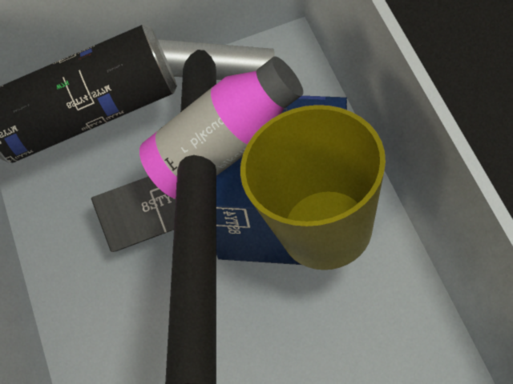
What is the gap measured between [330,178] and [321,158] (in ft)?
0.060

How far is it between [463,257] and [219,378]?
19.0cm

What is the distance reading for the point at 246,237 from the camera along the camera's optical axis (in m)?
0.639

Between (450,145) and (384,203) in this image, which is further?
(384,203)

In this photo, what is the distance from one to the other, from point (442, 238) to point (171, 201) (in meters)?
0.193

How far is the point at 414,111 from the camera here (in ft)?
1.870

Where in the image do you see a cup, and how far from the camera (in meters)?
(317, 182), 0.586 meters

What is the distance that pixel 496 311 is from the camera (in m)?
0.556

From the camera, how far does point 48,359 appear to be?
657 mm

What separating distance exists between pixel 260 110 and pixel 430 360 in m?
0.216

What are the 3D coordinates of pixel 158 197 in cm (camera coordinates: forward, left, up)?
(65.7, 7.1, -0.4)

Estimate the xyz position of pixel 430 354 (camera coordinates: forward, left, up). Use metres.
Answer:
(0.632, -0.120, -0.113)

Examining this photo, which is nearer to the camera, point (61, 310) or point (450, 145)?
point (450, 145)

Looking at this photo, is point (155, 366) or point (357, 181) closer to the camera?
point (357, 181)

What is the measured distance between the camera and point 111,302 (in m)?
0.673

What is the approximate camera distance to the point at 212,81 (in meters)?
0.653

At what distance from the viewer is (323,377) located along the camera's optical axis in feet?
2.073

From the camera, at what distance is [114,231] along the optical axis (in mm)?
653
